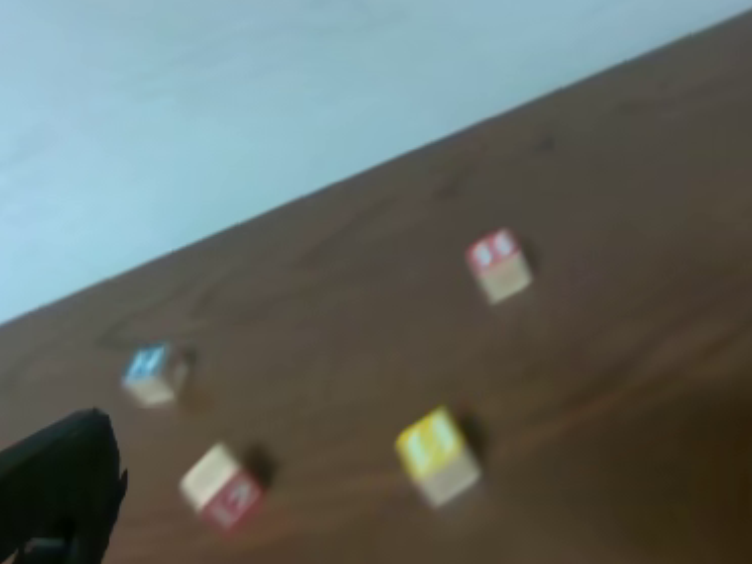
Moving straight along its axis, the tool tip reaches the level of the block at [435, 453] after 188 millimetres.
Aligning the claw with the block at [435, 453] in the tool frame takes 4 millimetres right and 182 millimetres down.
